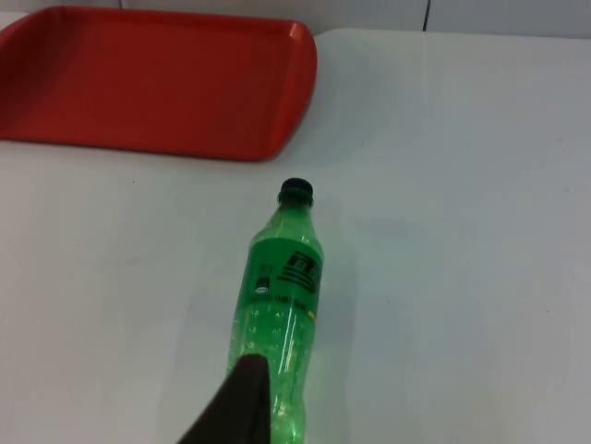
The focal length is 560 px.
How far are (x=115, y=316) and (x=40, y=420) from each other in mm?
92

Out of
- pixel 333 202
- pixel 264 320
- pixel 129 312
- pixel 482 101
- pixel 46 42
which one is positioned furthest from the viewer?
pixel 46 42

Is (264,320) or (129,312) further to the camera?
(129,312)

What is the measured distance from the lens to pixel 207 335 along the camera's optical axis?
0.442m

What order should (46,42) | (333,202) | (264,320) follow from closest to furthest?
1. (264,320)
2. (333,202)
3. (46,42)

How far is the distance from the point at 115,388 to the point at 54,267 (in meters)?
0.134

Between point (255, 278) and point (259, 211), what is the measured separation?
0.424ft

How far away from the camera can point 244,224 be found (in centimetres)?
51.7

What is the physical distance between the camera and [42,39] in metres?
0.703

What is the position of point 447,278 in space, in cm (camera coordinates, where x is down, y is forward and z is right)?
(3.4, 47.5, 12.9)

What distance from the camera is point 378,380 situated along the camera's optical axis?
41.6 centimetres

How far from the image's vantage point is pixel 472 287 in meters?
0.469

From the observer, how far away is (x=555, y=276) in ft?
1.556

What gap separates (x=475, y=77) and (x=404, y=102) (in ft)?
0.324

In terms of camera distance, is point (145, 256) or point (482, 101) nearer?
point (145, 256)

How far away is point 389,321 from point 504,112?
305mm

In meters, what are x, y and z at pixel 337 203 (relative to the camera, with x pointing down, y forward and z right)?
(-0.033, 0.533, 0.041)

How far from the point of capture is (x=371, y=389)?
0.412 m

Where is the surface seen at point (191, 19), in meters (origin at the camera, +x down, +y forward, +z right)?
(-0.281, 0.730, -0.132)

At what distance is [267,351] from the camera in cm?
37.1

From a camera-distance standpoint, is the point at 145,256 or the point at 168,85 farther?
the point at 168,85

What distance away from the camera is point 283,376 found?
366 millimetres
